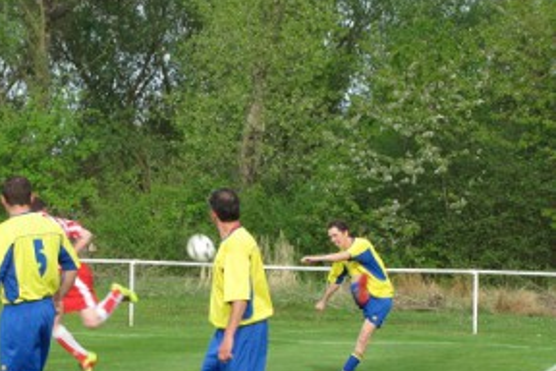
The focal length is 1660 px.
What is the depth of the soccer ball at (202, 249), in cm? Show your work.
Edges: (186, 247), (215, 247)
Actual span ≈ 31.2 cm
Span in the image = 215 − 186 = 29 px
Distance = focal length × actual span ÷ span in the image = 1660 × 31.2 ÷ 29 = 1785.9 cm
